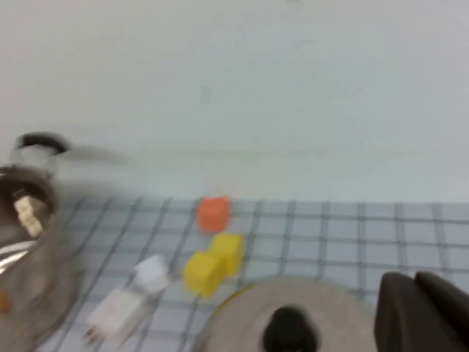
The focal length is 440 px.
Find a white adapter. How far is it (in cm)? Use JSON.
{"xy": [118, 312], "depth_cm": 51.6}
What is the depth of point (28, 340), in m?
0.49
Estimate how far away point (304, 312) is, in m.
0.42
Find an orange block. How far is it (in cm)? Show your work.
Location: (213, 213)
Opposite edges: (213, 197), (213, 232)
Size in the image = 232 − 197 = 35 px
True size ≈ 5.1 cm
Depth = focal length × true size / size in the image = 440 × 5.1 / 35 = 64.1 cm
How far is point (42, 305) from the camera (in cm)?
49.7
